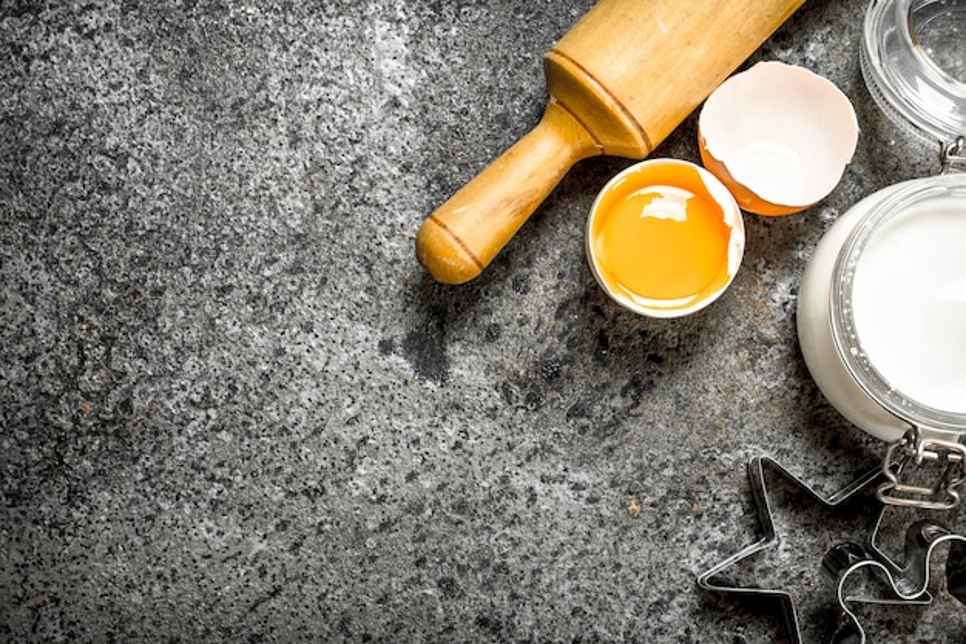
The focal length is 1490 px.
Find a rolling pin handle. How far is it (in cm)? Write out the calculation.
Position in the image: (502, 198)
Edge pixels: (428, 271), (579, 122)
Size in the image = √((579 − 428)² + (271 − 122)²) = 212 px
Physical size ≈ 5.6 cm
Distance from the camera = focal length × physical size / size in the image = 1490 × 5.6 / 212 = 39.4 cm
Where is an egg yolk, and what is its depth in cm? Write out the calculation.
Position in the image: (662, 243)
Edge pixels: (594, 235), (727, 250)
Size in the image = √((727 − 594)² + (250 − 235)²) = 134 px
Physical size ≈ 3.7 cm
Distance from the camera = focal length × physical size / size in the image = 1490 × 3.7 / 134 = 41.1 cm
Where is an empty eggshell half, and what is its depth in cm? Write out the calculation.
Position in the image: (776, 136)
Edge pixels: (698, 130), (855, 144)
Size in the image = √((855 − 698)² + (144 − 130)²) = 158 px
Physical size ≈ 4.4 cm
Distance from the camera = focal length × physical size / size in the image = 1490 × 4.4 / 158 = 41.5 cm
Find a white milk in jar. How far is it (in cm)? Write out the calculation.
Position in the image: (894, 311)
Edge pixels: (884, 437), (900, 184)
Size in the image = √((900 − 884)² + (437 − 184)²) = 254 px
Physical size ≈ 6.6 cm
Distance from the camera = focal length × physical size / size in the image = 1490 × 6.6 / 254 = 38.7 cm
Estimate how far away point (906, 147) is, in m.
0.43
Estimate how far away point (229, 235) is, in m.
0.43
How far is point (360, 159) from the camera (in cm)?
42.8
